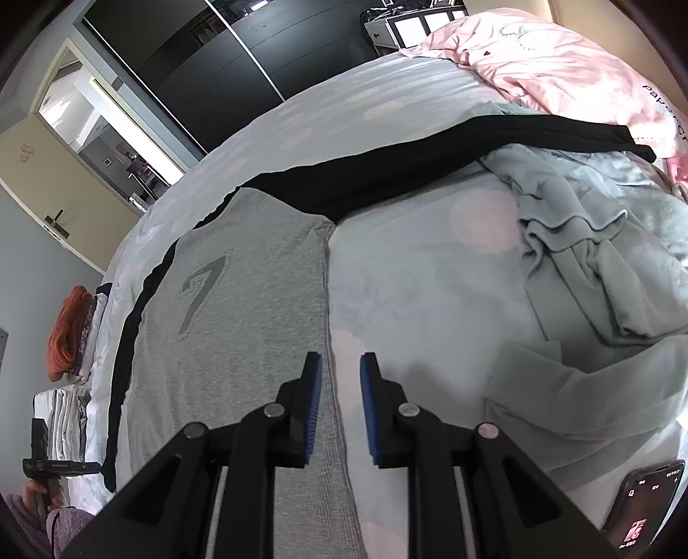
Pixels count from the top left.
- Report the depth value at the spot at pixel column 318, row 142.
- I'd estimate 38.7 cm.
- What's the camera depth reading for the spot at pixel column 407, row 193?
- About 24.1 cm.
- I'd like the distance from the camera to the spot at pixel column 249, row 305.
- It's about 26.1 cm away.
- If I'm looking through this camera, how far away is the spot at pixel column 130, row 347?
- 36.0 cm.
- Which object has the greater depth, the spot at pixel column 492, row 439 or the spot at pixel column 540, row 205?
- The spot at pixel column 540, row 205 sits farther back.
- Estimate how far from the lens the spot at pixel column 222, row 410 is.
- The camera is 20.9 cm from the spot at pixel column 222, row 410.
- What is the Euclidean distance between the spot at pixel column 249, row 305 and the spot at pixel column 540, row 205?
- 27.5 cm or so.
